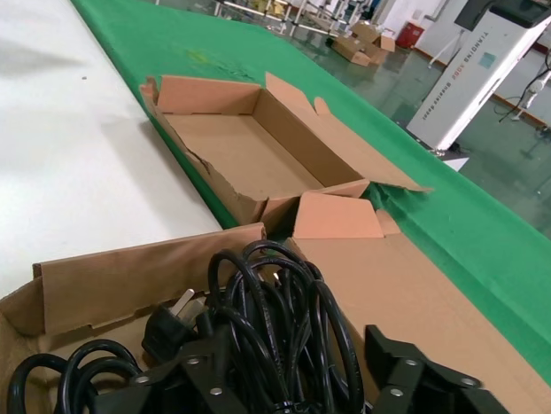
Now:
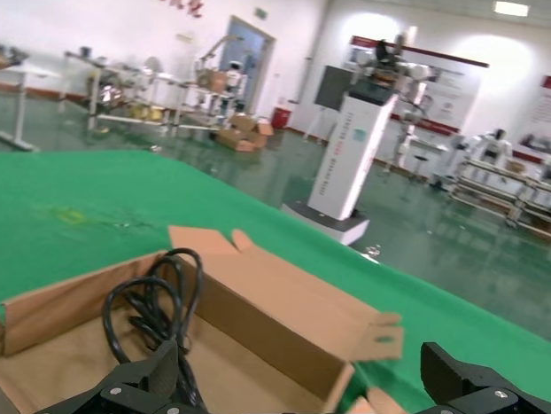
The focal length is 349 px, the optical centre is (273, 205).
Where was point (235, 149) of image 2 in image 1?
[349, 60]
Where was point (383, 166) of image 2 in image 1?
[513, 112]
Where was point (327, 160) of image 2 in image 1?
[441, 84]
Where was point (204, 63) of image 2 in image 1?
out of view
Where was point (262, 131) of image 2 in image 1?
[383, 46]
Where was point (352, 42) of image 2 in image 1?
out of view
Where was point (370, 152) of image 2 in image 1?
[493, 81]
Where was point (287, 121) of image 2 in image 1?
[417, 40]
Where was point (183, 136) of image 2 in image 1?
[300, 38]
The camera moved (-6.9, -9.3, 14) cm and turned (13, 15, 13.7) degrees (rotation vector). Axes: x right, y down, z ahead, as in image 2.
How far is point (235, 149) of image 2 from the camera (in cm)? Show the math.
Match in image 1: (349, 60)
Lens distortion: small
Without the rotation = (349, 60) rotated by (-13, -15, -13.7) degrees = (230, 145)
Parallax in x = 230 - 235 = -5 px, too small to triangulate
Estimated depth ≈ 502.7 cm
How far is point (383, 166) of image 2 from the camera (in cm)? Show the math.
Match in image 1: (513, 112)
Lens distortion: small
Without the rotation = (513, 112) rotated by (-13, -15, -13.7) degrees = (376, 164)
Parallax in x = 376 - 383 = -7 px, too small to triangulate
Estimated depth ≈ 612.6 cm
